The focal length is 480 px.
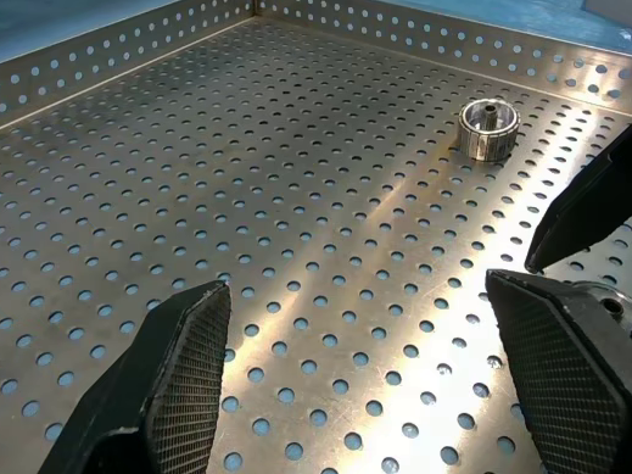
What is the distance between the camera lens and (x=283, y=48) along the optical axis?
0.437m

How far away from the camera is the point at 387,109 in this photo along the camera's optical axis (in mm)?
354

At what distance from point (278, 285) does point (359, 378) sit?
6.1 cm

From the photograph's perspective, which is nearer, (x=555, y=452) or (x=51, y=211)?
(x=555, y=452)

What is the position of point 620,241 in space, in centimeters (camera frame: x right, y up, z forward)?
(16.1, -0.3, 25.4)

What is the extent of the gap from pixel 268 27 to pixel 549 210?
0.366 m

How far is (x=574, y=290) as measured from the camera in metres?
0.085

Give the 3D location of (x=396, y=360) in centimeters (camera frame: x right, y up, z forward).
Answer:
(3.4, -5.1, 20.2)

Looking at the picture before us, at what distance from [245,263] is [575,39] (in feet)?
1.262

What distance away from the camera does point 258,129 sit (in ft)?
1.100

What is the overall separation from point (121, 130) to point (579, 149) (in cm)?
31.5

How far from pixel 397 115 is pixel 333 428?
0.780 feet

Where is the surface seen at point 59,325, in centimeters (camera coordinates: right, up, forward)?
(-11.6, -4.0, 21.6)

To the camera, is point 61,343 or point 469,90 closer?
point 61,343

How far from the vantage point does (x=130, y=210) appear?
275 mm

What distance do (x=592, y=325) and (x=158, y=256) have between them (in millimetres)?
213

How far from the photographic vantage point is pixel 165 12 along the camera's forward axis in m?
0.414

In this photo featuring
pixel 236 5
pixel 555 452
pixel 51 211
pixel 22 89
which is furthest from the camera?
pixel 236 5

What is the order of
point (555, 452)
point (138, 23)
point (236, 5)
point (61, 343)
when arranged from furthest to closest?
point (236, 5)
point (138, 23)
point (61, 343)
point (555, 452)

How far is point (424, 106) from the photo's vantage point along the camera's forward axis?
14.09 inches

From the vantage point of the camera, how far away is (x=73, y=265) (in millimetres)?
244

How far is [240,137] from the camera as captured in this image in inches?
12.92

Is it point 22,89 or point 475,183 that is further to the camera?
point 22,89
